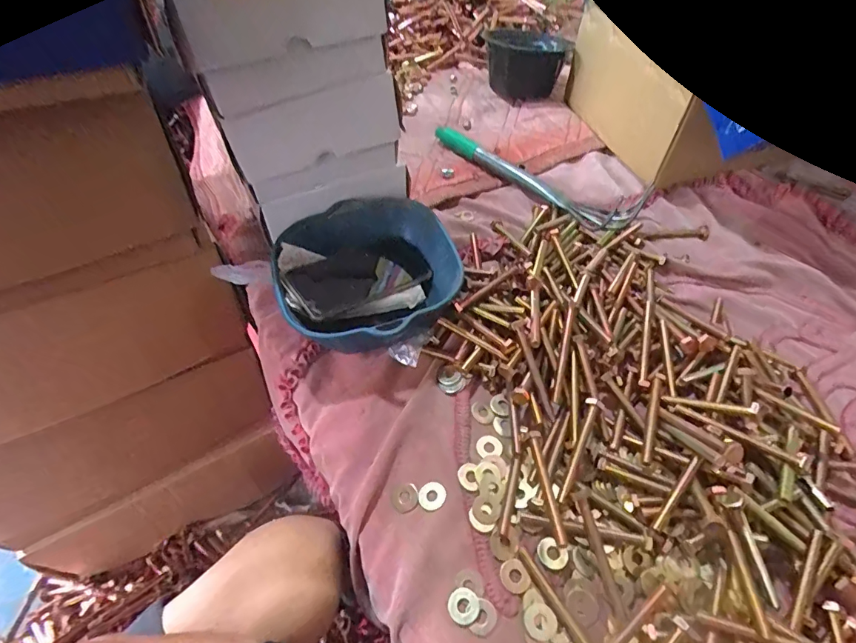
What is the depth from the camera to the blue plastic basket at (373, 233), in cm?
52.8
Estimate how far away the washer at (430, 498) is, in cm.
42.4
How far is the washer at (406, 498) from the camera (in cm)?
42.8
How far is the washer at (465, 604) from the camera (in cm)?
37.5
